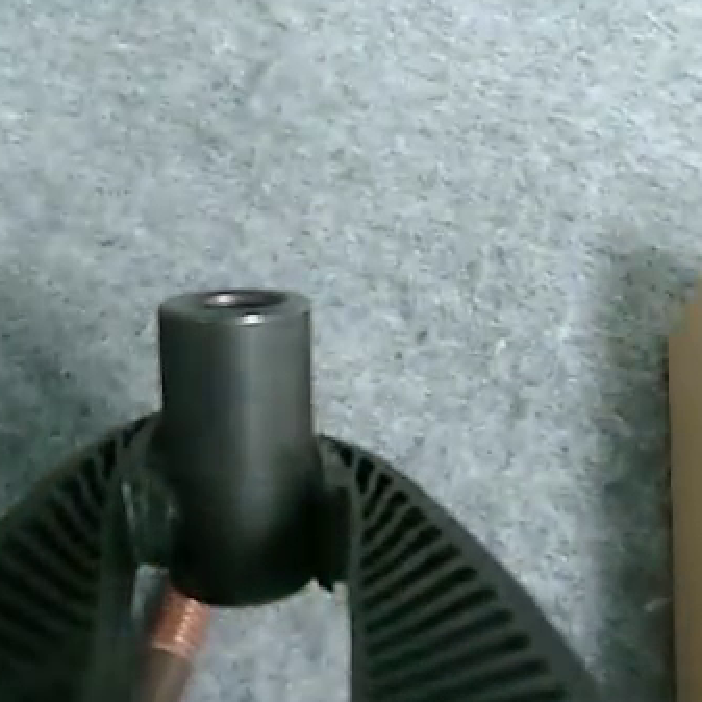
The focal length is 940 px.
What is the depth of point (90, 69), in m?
0.255
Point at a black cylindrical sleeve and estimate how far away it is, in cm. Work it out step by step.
Location: (232, 398)
Edges: (160, 453), (318, 441)
Apparent size = sqrt((318 - 160)**2 + (453 - 441)**2) = 158 px
Physical size ~ 2.0 cm
Distance from the camera = focal length * physical size / apparent size = 940 * 2.0 / 158 = 11.9 cm
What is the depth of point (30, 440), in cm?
18.5
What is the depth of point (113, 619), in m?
0.094
